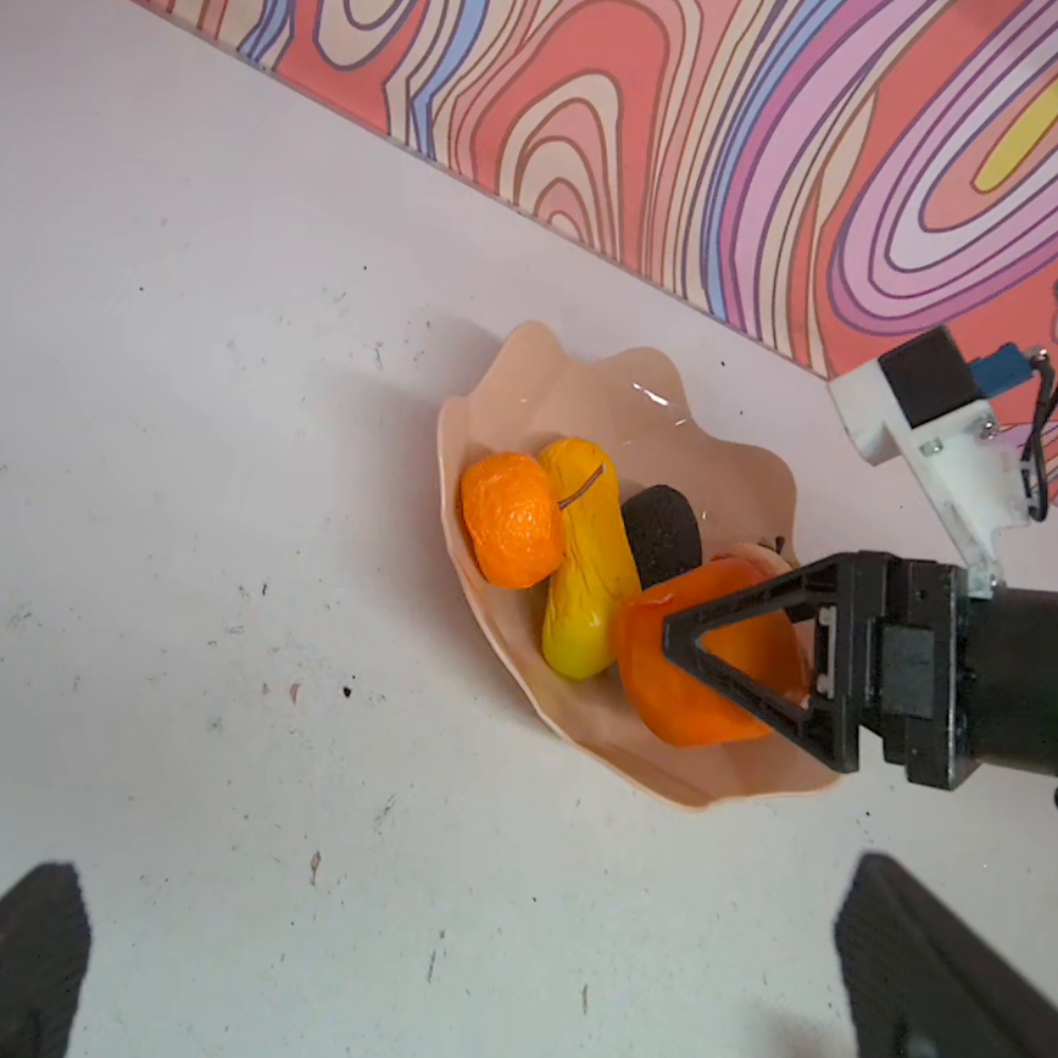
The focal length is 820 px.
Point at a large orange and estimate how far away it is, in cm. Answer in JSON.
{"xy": [512, 518], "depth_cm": 36.9}
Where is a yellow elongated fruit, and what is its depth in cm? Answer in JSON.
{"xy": [594, 585], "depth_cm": 37.8}
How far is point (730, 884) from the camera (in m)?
0.390
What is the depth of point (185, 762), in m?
0.310
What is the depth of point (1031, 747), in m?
0.262
